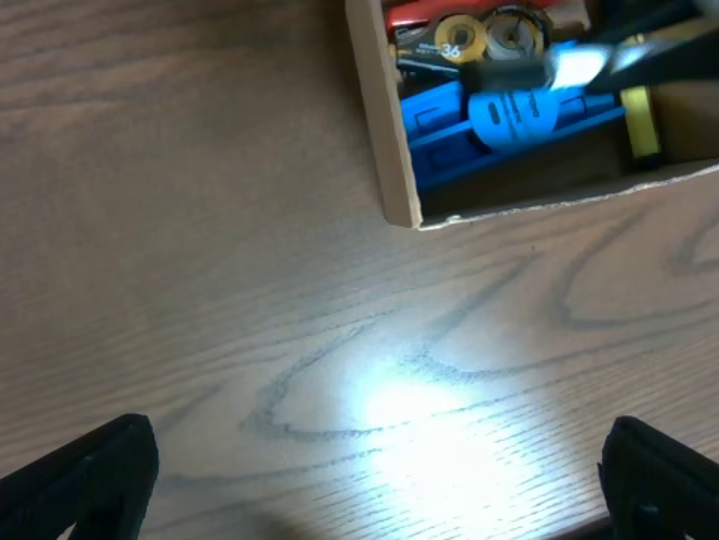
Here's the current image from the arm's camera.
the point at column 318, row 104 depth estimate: 30 cm.
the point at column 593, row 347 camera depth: 33 cm.
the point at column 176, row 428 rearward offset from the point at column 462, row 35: 5 cm.
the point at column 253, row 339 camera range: 31 cm.
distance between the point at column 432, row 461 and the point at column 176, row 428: 17 cm.
